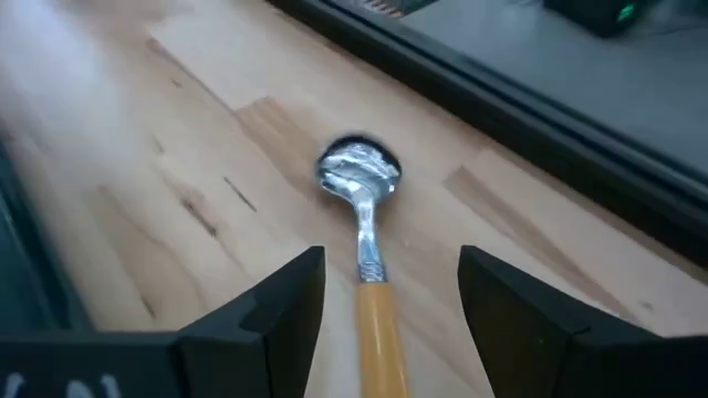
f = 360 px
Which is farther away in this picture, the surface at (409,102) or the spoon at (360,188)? The surface at (409,102)
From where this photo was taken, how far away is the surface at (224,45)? 29.6 cm
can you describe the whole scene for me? a shiny spoon with a yellowish-orange handle rests on a light wooden surface with darker streaks in the grain. two black gripper fingers reach in from the bottom, on either side of the handle. a black edge runs diagonally across the upper right, with a grey area and a dark object with a small green glow beyond it.
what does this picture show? a metal spoon with a yellowish-orange handle lies on a wooden surface between two black gripper fingers.
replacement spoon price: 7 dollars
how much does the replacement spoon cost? 7 dollars
